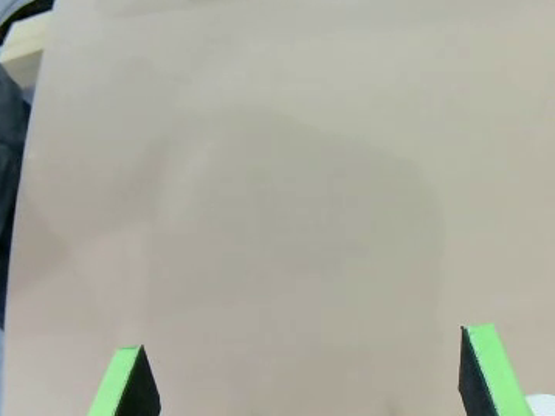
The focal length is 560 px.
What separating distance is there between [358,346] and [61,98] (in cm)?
40.7

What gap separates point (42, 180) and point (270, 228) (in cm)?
24.8

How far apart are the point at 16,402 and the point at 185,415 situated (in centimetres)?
16.8

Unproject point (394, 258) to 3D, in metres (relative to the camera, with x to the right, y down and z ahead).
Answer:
(0.094, 0.041, 0.447)

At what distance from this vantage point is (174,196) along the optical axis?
50.6 cm

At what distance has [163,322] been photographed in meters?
0.46

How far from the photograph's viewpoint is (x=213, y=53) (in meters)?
0.56

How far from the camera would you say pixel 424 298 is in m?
0.43

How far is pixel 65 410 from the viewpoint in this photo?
44.8 cm

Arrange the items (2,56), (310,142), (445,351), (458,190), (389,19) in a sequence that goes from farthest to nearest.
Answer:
(2,56)
(389,19)
(310,142)
(458,190)
(445,351)

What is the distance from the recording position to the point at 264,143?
50.9 centimetres

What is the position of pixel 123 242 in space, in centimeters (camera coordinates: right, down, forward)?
(-14.0, 3.2, 49.9)

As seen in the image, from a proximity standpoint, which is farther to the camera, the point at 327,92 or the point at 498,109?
the point at 327,92

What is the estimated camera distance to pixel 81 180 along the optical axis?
0.53 metres

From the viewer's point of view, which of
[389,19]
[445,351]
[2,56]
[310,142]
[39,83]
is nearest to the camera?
[445,351]

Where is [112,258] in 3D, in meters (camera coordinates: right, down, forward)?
(-0.149, 0.046, 0.495)

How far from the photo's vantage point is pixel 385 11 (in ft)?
1.78

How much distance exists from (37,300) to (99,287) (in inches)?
2.66

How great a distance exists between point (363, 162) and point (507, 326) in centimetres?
18.5

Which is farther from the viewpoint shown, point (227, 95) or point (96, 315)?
point (227, 95)

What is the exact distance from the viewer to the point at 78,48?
1.981 feet

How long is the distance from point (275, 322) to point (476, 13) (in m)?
0.36

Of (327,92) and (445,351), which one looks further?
(327,92)
